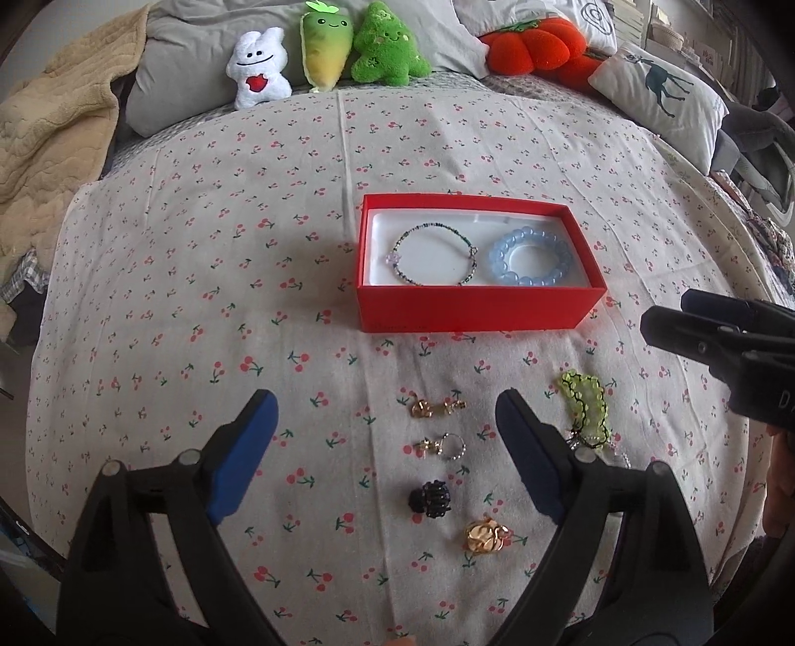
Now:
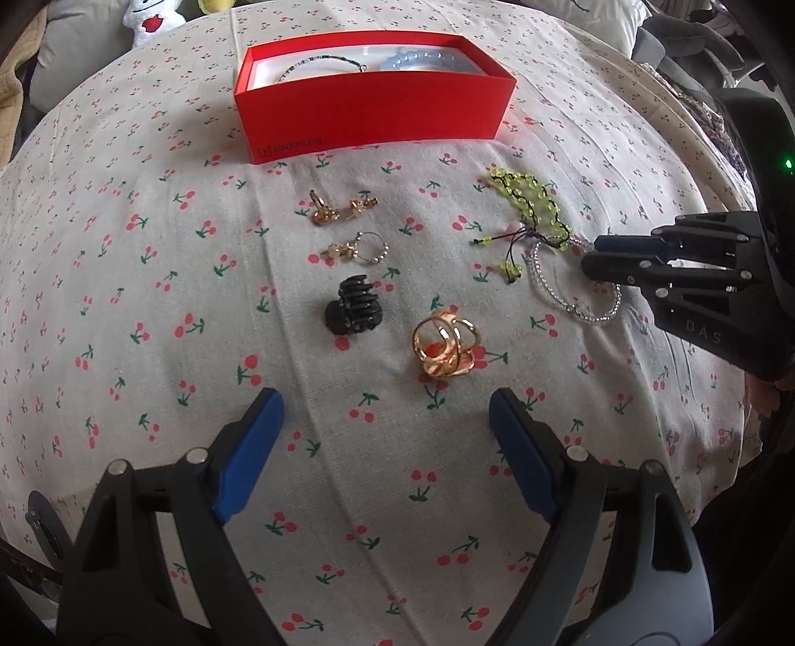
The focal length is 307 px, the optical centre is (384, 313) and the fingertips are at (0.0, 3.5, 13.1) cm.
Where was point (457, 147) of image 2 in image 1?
[541, 345]
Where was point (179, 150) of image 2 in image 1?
[290, 290]
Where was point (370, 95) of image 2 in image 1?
[477, 303]
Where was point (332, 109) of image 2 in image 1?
[441, 309]
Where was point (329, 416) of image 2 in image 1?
[398, 563]
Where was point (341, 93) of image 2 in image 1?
[453, 300]
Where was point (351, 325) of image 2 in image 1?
[427, 512]
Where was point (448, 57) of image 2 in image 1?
[551, 237]
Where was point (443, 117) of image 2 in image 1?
[535, 316]
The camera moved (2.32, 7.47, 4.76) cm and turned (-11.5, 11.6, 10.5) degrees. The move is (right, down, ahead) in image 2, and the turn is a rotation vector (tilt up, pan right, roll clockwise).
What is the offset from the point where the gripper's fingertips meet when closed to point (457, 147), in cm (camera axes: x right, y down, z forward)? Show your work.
In image 1: (541, 345)
Lens distortion: too large to triangulate
Depth ~ 18.3 cm
Right of the camera ~ 5.0 cm
Down from the camera ~ -11.2 cm
Offset = (right, down, depth) - fingertips = (5.0, -11.2, 18.3) - (0.0, 3.5, 13.1) = (5.0, -14.7, 5.2) cm
Between the fingers? no
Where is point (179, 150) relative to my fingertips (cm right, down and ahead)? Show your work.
In image 1: (290, 290)
Lens distortion: too large to triangulate
Depth ~ 16.6 cm
Right of the camera ~ -15.3 cm
Down from the camera ~ -12.1 cm
Offset = (right, down, depth) - fingertips = (-15.3, -12.1, 16.6) - (0.0, 3.5, 13.1) = (-15.3, -15.6, 3.5) cm
Between the fingers? no
